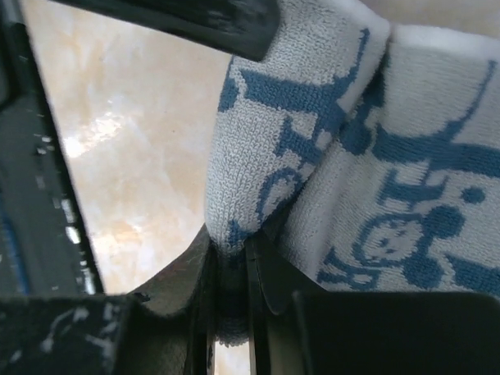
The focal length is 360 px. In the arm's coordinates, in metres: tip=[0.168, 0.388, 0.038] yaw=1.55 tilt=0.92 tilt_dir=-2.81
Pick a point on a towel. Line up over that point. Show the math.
Towel: pixel (407, 130)
Spot straight below the gripper: (257, 221)
Offset right in the picture ~ 0.065 m
Offset up in the picture ~ 0.038 m
Picture right, in the arm's axes = (cos(yaw), sin(yaw)) = (cos(1.55), sin(1.55)) = (0.021, 1.000)
Picture up, in the arm's axes = (-sin(yaw), cos(yaw)) = (-1.000, 0.021)
Move = offset right * picture right + offset up * picture up = 0.065 * (0.021, 1.000) + 0.038 * (-1.000, 0.021) = (-0.037, 0.066) m
New position = tip + move = (0.168, 0.388) + (-0.037, 0.066) = (0.131, 0.454) m
Distance to move = sqrt((-0.037)**2 + 0.066**2) = 0.076 m
Lined up to begin with (within 0.02 m)? 0.076 >= 0.02, so no
